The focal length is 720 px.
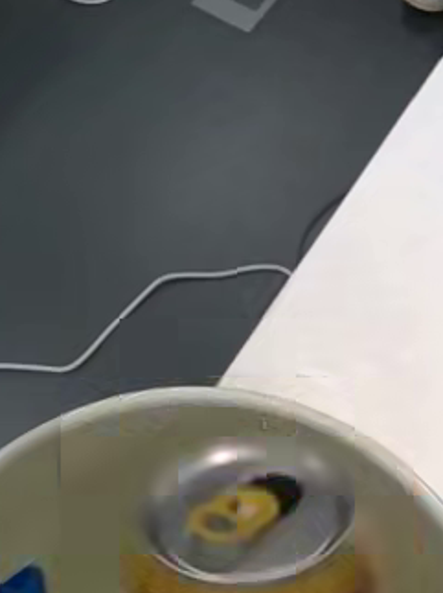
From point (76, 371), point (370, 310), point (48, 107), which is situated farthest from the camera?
point (48, 107)

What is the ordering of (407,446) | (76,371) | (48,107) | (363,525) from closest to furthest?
1. (363,525)
2. (407,446)
3. (76,371)
4. (48,107)

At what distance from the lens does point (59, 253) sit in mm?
1418

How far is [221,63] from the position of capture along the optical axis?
163.3 cm

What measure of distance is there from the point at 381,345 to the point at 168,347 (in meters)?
0.839

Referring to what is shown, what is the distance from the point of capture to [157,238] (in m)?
1.429

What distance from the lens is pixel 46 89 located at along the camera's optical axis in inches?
63.18

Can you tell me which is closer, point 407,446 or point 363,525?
point 363,525

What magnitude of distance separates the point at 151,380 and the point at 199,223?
33.7cm

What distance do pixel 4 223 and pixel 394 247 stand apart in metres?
1.064

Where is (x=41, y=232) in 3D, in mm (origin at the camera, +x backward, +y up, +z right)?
(-1440, 119, -346)

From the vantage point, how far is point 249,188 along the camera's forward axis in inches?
58.42

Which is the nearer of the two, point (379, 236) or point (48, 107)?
point (379, 236)

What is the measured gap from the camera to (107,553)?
11.84 inches

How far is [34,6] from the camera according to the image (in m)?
1.713

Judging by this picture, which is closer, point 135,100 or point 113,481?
point 113,481

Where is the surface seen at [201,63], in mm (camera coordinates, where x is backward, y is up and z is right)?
(-1633, 498, -41)

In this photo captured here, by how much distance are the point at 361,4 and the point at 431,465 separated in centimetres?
147.4

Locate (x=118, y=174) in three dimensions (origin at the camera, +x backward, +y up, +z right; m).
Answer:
(-1.502, 0.241, -0.205)

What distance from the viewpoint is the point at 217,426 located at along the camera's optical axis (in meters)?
0.257

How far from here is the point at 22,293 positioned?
54.29 inches

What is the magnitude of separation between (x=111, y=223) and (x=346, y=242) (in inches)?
37.50

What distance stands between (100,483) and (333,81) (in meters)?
1.470
